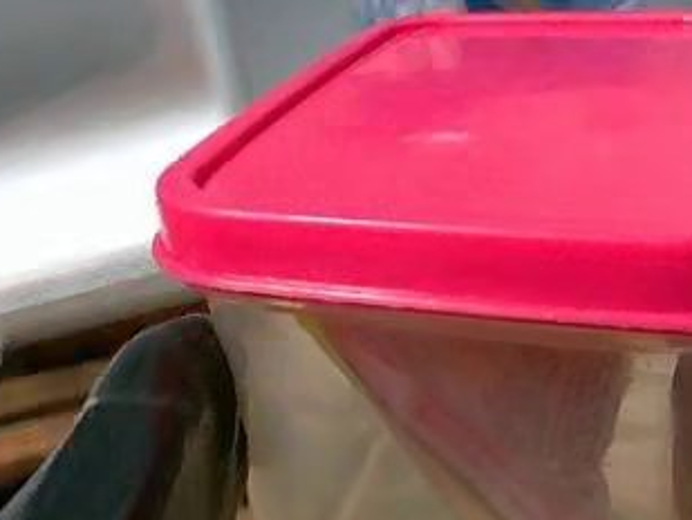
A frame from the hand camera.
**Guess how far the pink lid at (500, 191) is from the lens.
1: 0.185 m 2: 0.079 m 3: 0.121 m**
2

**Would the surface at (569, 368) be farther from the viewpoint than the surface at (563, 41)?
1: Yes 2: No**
2

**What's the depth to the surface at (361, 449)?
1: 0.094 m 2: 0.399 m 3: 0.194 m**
1

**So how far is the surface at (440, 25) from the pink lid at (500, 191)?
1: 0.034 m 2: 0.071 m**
2

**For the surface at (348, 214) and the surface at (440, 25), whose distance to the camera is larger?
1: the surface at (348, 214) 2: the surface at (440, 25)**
2

